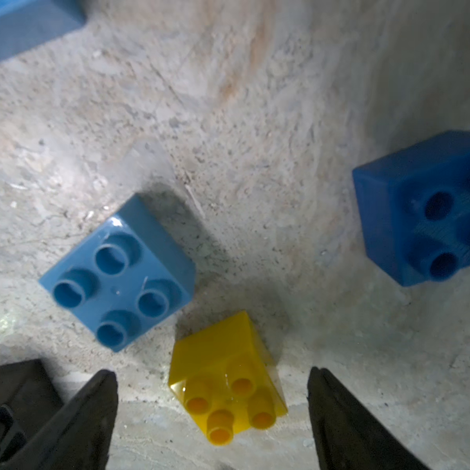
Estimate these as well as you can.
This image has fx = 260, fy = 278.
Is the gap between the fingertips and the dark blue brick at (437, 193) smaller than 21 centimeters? Yes.
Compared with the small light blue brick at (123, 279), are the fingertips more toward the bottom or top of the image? Bottom.
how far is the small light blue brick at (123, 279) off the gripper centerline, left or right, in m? 0.024 to the left
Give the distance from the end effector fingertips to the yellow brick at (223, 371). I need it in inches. 0.5
